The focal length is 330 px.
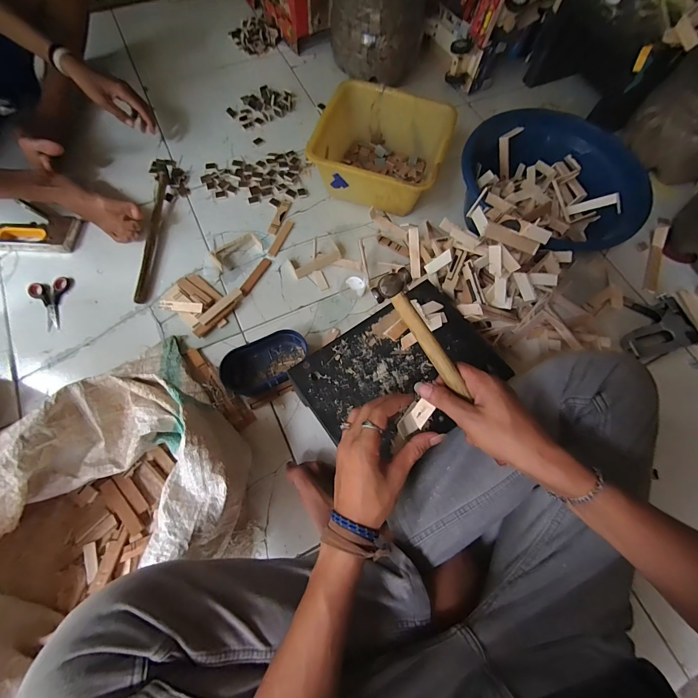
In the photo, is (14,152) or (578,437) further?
(14,152)

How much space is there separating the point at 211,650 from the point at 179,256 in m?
0.653

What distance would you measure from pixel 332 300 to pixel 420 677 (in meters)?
0.560

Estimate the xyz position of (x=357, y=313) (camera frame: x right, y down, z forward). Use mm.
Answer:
(18, -70, 665)

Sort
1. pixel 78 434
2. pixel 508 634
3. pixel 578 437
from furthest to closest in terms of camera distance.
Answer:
pixel 78 434 > pixel 578 437 > pixel 508 634

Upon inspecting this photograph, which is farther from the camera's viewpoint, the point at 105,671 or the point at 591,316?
the point at 591,316

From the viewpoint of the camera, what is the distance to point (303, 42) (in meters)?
0.911

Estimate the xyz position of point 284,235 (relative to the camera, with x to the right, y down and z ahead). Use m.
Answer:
(-0.142, -0.249, 0.726)

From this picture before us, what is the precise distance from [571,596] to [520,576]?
0.053 m

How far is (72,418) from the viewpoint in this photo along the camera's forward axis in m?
0.446

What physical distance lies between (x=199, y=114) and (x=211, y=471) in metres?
0.876

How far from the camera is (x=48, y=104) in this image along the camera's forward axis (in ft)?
2.521

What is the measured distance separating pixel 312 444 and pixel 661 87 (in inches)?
42.57

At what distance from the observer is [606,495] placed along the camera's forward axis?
287 millimetres

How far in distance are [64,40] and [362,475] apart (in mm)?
1121

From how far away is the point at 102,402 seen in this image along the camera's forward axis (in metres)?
0.462

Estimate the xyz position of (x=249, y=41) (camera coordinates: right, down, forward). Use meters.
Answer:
(-0.271, -0.836, 0.902)

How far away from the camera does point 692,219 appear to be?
682mm

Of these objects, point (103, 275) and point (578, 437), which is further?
point (103, 275)

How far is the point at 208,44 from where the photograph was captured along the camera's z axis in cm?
91.7

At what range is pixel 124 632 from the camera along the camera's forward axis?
0.861ft

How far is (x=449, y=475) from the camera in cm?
45.0

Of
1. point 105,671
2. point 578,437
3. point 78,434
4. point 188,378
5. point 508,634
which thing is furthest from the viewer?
point 188,378
